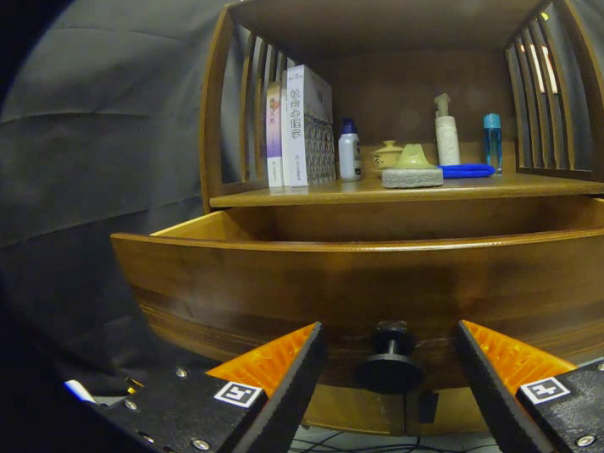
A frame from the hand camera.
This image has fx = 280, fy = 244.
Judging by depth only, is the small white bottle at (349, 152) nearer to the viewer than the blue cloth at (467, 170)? No.
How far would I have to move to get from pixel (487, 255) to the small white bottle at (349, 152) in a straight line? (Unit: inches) 17 inches.
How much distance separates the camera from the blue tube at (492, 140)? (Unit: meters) 0.42 meters.
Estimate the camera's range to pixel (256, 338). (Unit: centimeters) 19 centimeters.
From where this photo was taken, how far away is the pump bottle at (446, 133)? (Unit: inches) 18 inches.
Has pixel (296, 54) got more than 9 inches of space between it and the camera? Yes.
